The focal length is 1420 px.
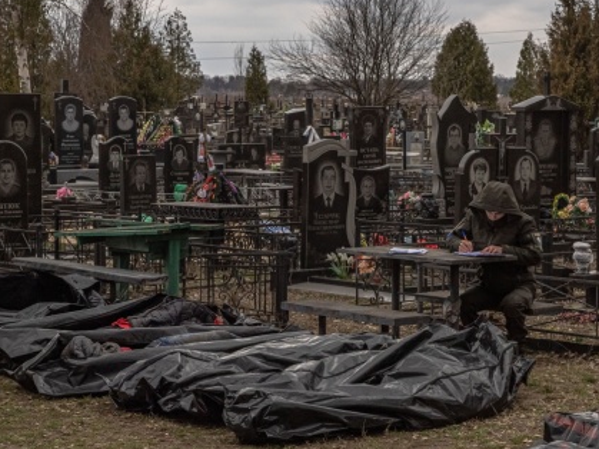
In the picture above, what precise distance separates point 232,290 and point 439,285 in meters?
2.45

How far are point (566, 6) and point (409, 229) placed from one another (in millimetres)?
24023

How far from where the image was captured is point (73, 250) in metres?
19.4

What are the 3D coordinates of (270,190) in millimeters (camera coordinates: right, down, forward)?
(-509, -599, 25437)

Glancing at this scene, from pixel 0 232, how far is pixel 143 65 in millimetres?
38532

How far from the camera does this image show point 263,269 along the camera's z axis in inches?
586

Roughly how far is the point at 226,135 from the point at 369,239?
24.5m

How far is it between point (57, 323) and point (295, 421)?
3.27 metres

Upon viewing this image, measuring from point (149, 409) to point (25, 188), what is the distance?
978 centimetres

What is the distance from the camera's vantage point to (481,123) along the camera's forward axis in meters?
34.7

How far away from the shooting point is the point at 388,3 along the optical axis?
52.1 metres

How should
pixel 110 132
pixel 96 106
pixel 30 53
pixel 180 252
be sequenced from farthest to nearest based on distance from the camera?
pixel 96 106 → pixel 30 53 → pixel 110 132 → pixel 180 252

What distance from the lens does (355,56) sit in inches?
2002

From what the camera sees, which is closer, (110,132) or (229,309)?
(229,309)

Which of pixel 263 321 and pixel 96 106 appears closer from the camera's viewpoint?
pixel 263 321

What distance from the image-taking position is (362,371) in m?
9.60

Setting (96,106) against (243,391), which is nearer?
(243,391)

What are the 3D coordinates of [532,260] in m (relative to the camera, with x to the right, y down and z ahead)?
(1.91, 0.30, 11.60)

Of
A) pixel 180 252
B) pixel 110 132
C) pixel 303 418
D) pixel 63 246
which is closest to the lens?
pixel 303 418

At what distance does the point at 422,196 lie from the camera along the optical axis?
77.6ft

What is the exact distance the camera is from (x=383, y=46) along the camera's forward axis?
50796mm

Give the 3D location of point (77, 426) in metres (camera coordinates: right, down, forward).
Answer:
(-1.48, 1.35, 9.50)

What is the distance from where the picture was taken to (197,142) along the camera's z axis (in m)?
30.7
